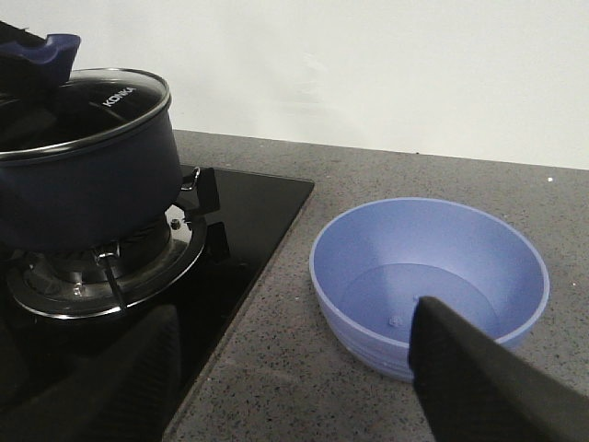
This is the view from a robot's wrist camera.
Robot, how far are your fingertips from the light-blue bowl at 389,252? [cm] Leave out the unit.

26.6

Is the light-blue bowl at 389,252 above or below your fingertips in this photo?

above

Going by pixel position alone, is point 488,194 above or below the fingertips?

above

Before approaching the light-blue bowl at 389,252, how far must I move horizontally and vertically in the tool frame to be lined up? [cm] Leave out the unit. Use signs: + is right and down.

7.9, 9.2

